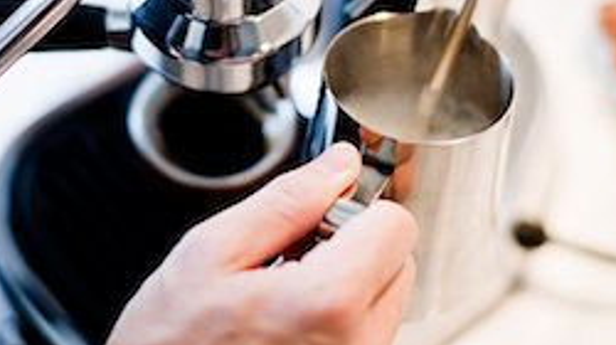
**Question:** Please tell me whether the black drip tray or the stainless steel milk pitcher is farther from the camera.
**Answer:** The black drip tray

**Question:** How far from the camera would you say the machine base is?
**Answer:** 91.4 centimeters

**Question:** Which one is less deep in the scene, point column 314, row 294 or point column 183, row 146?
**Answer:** Point column 314, row 294

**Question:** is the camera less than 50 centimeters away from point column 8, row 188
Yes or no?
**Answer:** No

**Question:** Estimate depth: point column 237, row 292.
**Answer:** 76.3 centimeters

